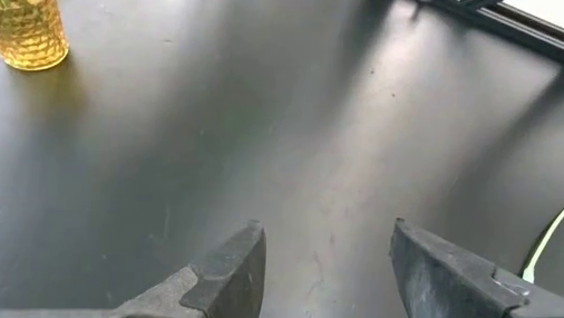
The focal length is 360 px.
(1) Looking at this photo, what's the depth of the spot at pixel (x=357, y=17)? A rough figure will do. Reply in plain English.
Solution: The distance from the camera to the spot at pixel (x=357, y=17) is 54 centimetres.
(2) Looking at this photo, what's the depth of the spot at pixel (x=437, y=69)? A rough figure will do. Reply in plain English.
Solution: The distance from the camera to the spot at pixel (x=437, y=69) is 51 centimetres.
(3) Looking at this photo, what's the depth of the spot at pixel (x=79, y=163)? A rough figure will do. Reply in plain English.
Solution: The distance from the camera to the spot at pixel (x=79, y=163) is 33 centimetres.
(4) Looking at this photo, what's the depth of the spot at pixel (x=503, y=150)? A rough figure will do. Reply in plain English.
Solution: The distance from the camera to the spot at pixel (x=503, y=150) is 44 centimetres.
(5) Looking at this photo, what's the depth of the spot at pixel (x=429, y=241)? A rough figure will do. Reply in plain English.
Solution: The distance from the camera to the spot at pixel (x=429, y=241) is 9 centimetres.
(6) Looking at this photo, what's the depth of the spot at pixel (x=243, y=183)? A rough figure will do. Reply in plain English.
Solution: The distance from the camera to the spot at pixel (x=243, y=183) is 35 centimetres.
